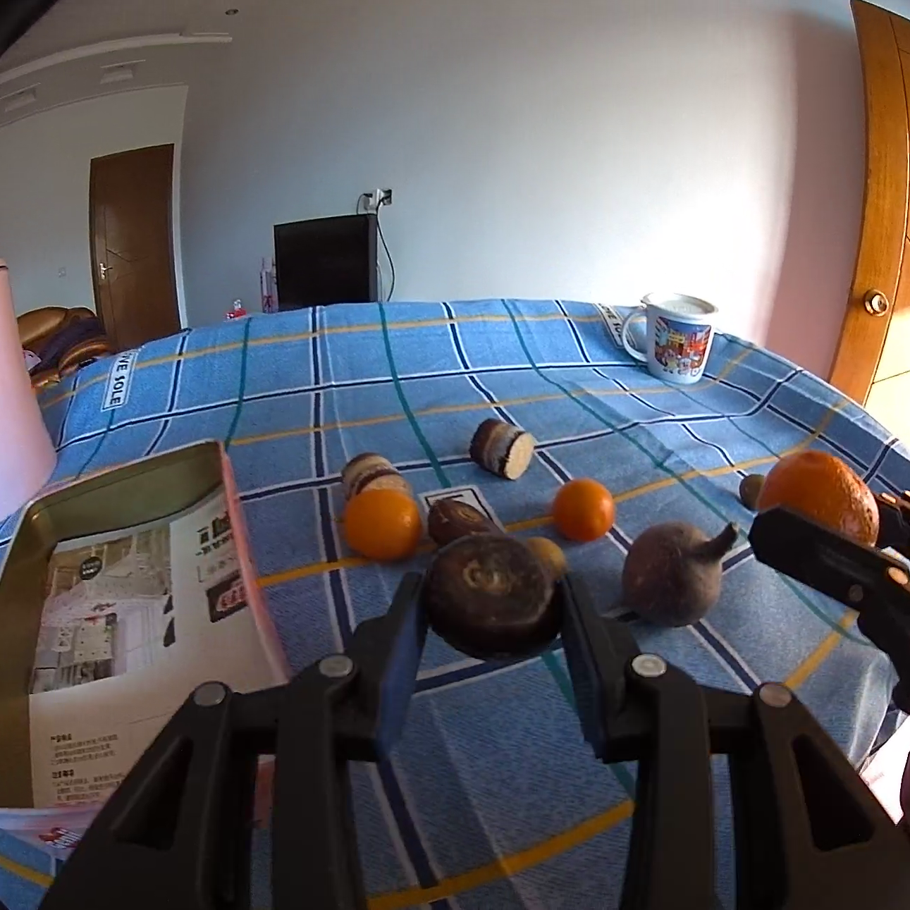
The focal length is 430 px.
Along the camera's depth axis, is the printed mug closer or farther than the dark brown round fruit near 490,603?
=> farther
To reach the dark brown round fruit near 490,603, which vertical direction in the picture must the printed mug travel?
=> down
Judging by the photo, is the printed mug more to the left or more to the right than the dark brown round fruit near 490,603?
=> right
Can you tell me if the dark brown round fruit near 490,603 is narrow enough for a gripper that opens to 19 millimeters? True or false?
=> false
